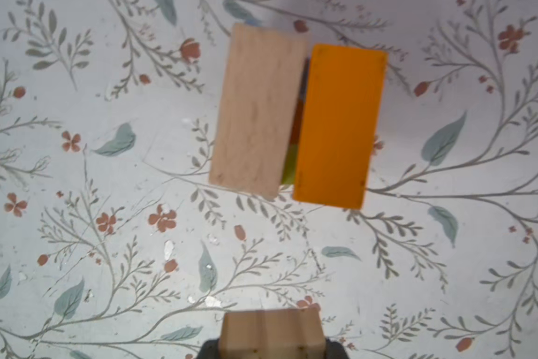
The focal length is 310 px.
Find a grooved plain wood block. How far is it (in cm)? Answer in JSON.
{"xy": [272, 345], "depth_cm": 8.5}
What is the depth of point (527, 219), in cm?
18.5
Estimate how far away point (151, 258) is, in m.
0.199
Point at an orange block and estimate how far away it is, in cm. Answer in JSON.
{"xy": [347, 72], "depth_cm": 11.8}
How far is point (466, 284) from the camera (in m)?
0.194
